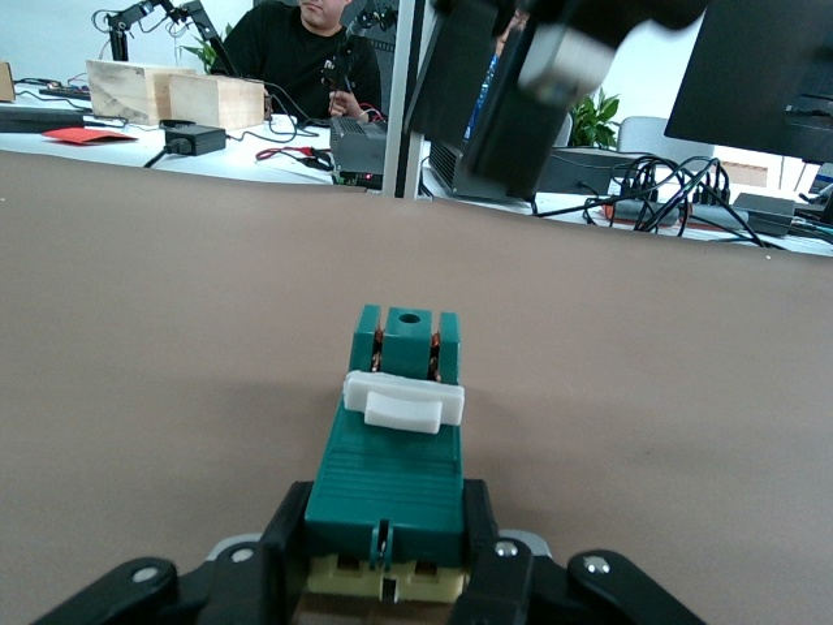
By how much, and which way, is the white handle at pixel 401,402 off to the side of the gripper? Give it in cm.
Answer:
Should be 0.5cm right.
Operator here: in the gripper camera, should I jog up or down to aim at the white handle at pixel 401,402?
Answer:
That's a move up.
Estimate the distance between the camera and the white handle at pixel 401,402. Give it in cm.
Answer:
It's about 15.2cm away.
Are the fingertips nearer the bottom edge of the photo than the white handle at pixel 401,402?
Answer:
Yes.
